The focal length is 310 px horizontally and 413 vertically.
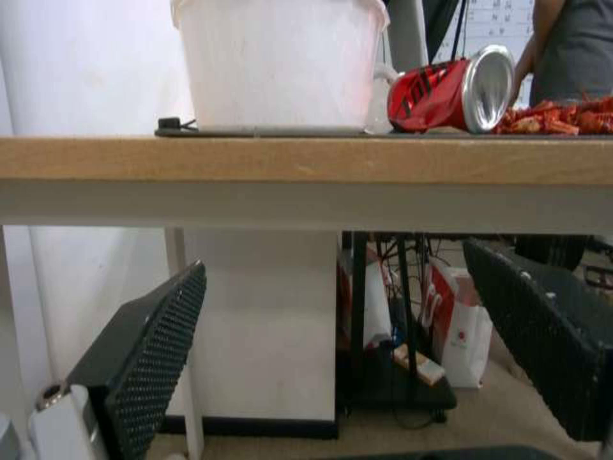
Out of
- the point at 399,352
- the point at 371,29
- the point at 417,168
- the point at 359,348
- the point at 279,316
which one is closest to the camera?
the point at 417,168

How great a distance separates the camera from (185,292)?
100mm

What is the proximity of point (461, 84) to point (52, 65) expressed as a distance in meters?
1.03

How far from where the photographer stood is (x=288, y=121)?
261mm

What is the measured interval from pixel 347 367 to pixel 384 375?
13.2 cm

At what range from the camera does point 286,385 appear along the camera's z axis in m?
0.97

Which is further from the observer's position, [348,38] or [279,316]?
[279,316]

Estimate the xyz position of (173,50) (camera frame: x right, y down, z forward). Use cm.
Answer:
(-34.9, -37.1, 81.4)

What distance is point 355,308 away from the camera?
1050 millimetres

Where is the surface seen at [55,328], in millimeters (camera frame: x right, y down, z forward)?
(-773, 208, 956)

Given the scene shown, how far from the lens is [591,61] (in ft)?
3.34

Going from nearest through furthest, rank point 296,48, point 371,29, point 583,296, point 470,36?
point 583,296, point 296,48, point 371,29, point 470,36

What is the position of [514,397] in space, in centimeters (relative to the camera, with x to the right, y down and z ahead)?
(78.5, 44.5, 116.5)

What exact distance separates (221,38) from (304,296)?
71.9cm

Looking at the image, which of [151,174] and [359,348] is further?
[359,348]

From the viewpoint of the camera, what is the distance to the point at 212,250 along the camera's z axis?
2.943ft

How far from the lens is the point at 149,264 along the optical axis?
2.987 feet

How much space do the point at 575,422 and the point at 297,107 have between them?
229 millimetres

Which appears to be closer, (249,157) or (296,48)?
(249,157)

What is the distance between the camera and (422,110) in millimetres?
299

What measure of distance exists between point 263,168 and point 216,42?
107mm

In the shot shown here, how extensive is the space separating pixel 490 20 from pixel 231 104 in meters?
2.82

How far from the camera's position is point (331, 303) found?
922 millimetres
